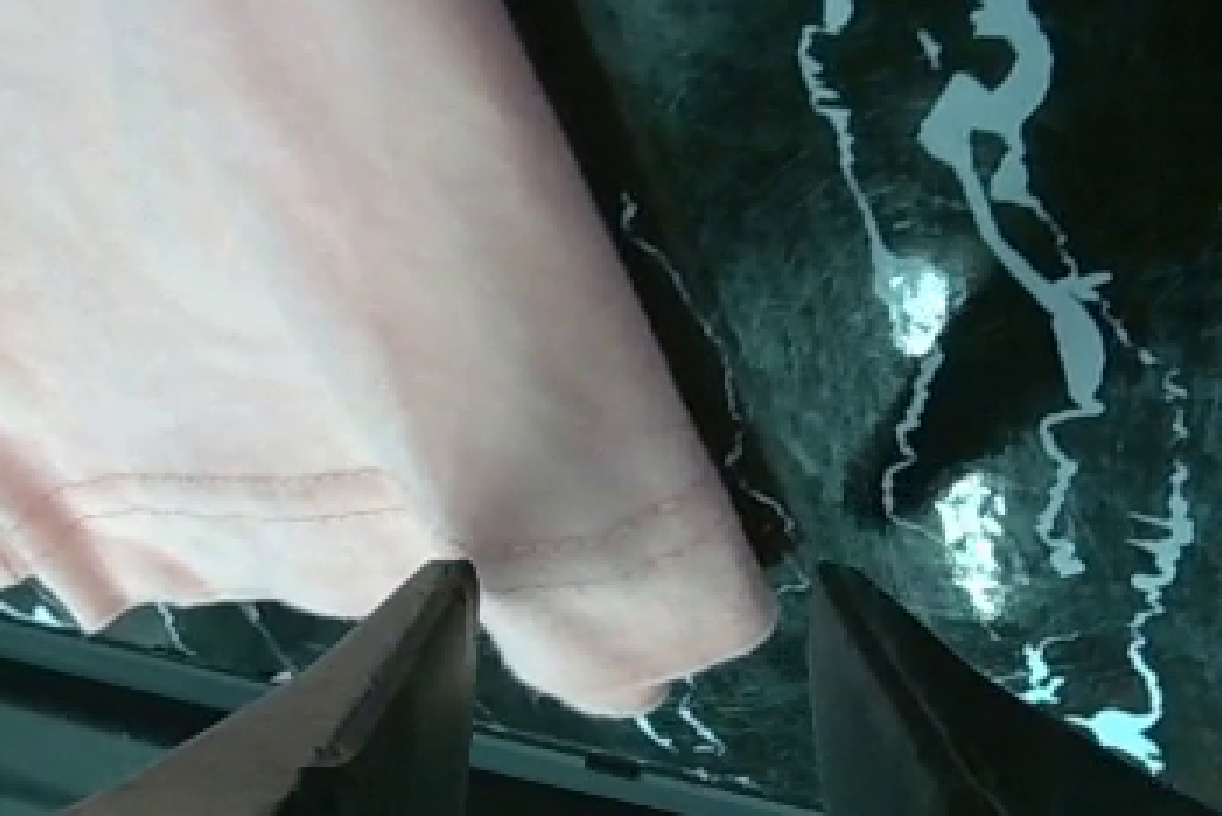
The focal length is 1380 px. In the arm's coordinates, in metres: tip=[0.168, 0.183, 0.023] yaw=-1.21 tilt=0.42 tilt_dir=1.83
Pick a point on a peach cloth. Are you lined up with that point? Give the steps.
Peach cloth: pixel (47, 155)
Spot straight below the gripper: (656, 564)
Gap right in the image ~ -0.075 m
Gap up in the image ~ 0.031 m
Image right, in the arm's axes = (cos(yaw), sin(yaw)) = (cos(-1.21), sin(-1.21)) = (0.353, -0.936)
Image up, in the arm's axes = (-sin(yaw), cos(yaw)) = (0.936, 0.353)
Move = gap right * image right + gap up * image up = -0.075 * (0.353, -0.936) + 0.031 * (0.936, 0.353) = (0.003, 0.081) m
Goal = tip + move = (0.168, 0.183) + (0.003, 0.081) = (0.171, 0.264) m
Distance to move = sqrt(0.003**2 + 0.081**2) = 0.081 m
Lined up (within 0.02 m)? 0.081 >= 0.02, so no
